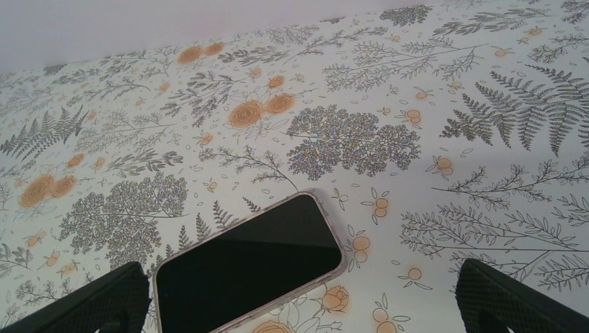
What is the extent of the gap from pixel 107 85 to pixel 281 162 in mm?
352

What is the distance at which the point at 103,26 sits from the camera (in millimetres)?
492

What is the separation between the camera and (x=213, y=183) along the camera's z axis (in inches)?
12.28

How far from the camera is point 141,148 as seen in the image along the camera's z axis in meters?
0.38

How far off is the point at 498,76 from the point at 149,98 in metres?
0.42

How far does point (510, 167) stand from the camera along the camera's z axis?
0.23 m

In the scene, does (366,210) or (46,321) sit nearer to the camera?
(46,321)

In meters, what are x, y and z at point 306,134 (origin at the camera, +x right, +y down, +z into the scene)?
(0.012, -0.032, 0.313)

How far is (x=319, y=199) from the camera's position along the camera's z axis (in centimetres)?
26.8

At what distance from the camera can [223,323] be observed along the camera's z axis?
8.73 inches

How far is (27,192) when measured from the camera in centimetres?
39.1

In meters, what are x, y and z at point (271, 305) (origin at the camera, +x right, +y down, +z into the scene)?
(-0.016, 0.099, 0.221)

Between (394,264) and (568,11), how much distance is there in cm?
31.0

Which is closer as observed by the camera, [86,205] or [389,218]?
[389,218]

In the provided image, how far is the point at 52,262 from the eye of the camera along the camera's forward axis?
0.32 m

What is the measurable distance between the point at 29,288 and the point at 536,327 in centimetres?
40.1

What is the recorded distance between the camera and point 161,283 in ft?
0.83

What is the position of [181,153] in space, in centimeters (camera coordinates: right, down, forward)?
(-12.5, -1.4, 35.0)

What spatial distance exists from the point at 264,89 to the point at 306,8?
132 mm

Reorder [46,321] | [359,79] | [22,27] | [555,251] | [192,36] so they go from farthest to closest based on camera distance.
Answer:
[22,27] → [192,36] → [359,79] → [555,251] → [46,321]

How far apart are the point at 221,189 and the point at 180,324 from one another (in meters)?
0.12

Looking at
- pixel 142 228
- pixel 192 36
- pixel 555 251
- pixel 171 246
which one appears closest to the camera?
pixel 555 251
